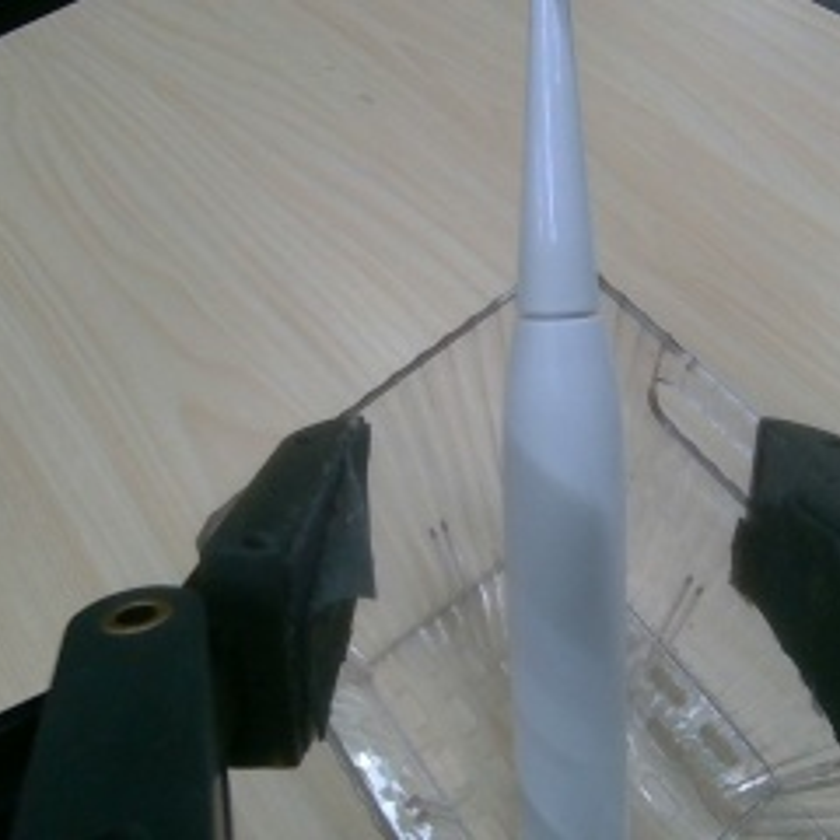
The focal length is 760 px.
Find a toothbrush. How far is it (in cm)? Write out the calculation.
Location: (565, 428)
Edge pixels: (505, 420), (621, 420)
Size in the image = 621 - 505 = 116 px
Actual size: about 2.1 cm
Distance from the camera = focal length * actual size / size in the image = 760 * 2.1 / 116 = 13.8 cm
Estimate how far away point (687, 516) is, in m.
0.166
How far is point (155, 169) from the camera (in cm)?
34.4
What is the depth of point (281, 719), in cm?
7.1
